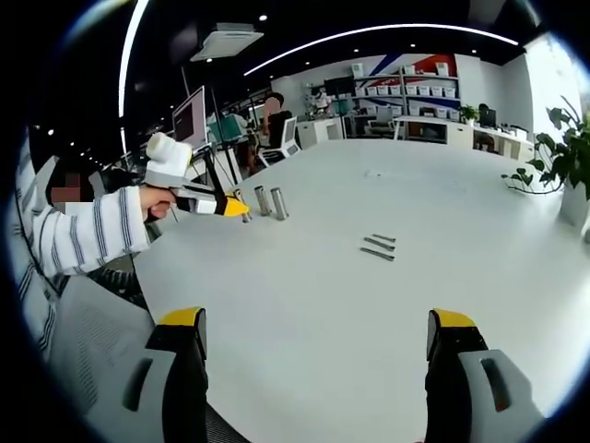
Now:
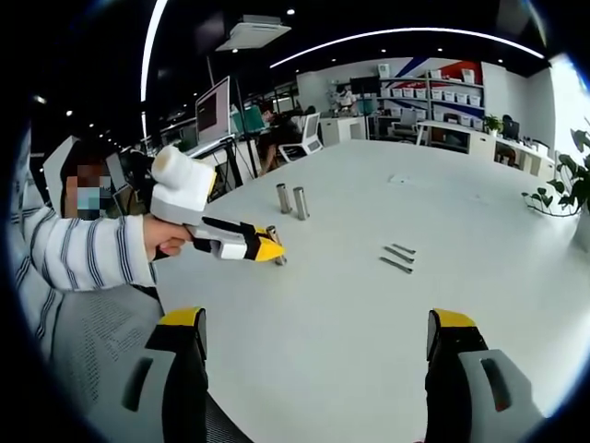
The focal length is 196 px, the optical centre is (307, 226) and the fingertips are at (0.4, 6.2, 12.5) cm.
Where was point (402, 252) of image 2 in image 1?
[382, 241]
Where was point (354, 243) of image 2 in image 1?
[334, 237]
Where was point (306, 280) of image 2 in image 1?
[290, 276]
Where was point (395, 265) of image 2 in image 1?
[376, 254]
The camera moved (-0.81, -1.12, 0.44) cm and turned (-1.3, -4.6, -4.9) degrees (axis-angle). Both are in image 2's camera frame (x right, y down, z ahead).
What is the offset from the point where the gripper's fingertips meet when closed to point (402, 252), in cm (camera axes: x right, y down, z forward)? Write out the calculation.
Match in image 1: (382, 241)
Lens distortion: small
With the camera's turn undone = (382, 241) rotated by (1.3, 4.6, 4.9) degrees = (399, 244)
Parallax in y = 244 - 252 = -8 px, too small to triangulate
Depth by eye ≈ 26.9 cm
Right of the camera ≈ 14.3 cm
Down from the camera ≈ 4.0 cm
From the fingertips = (right, down, depth) - fingertips = (14.3, 4.0, 26.9) - (0.4, 6.2, 12.5) = (13.9, -2.2, 14.4) cm
Is that point where the fingertips would close? no
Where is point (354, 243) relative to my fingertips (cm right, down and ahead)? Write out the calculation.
Match in image 1: (334, 237)
Lens distortion: small
With the camera's turn undone = (334, 237) rotated by (1.3, 4.6, 4.9) degrees = (349, 236)
Parallax in y = 236 - 243 = -7 px, too small to triangulate
Depth by eye ≈ 30.9 cm
Right of the camera ≈ 7.6 cm
Down from the camera ≈ 2.7 cm
From the fingertips = (right, down, depth) - fingertips = (7.6, 2.7, 30.9) - (0.4, 6.2, 12.5) = (7.2, -3.5, 18.4) cm
Is that point where the fingertips would close? no
